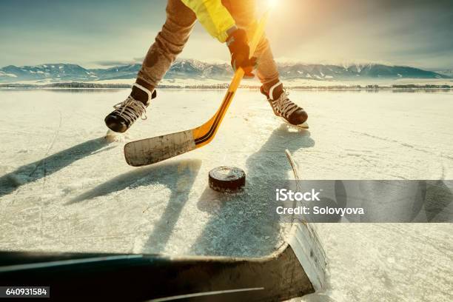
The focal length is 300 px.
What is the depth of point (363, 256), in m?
0.556
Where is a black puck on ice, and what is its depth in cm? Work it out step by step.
Pixel: (226, 179)
Opposite edges: (209, 179), (244, 178)
Apparent size = √((244 - 209)² + (179 - 178)²) = 35 px
Real size ≈ 8.6 cm
Depth = focal length · real size / apparent size = 300 · 8.6 / 35 = 73.7 cm
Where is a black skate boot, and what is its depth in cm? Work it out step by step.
Pixel: (130, 109)
Opposite edges: (110, 129), (155, 89)
Apparent size = √((155 - 110)² + (129 - 89)²) = 60 px
Real size ≈ 23.6 cm
Depth = focal length · real size / apparent size = 300 · 23.6 / 60 = 118.0 cm
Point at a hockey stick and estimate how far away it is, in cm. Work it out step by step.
Pixel: (191, 135)
Opposite edges: (132, 165), (268, 14)
Apparent size = √((268 - 132)² + (165 - 14)²) = 203 px
Real size ≈ 63.1 cm
Depth = focal length · real size / apparent size = 300 · 63.1 / 203 = 93.3 cm
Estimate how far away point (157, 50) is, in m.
1.264
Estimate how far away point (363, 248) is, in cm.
57.5
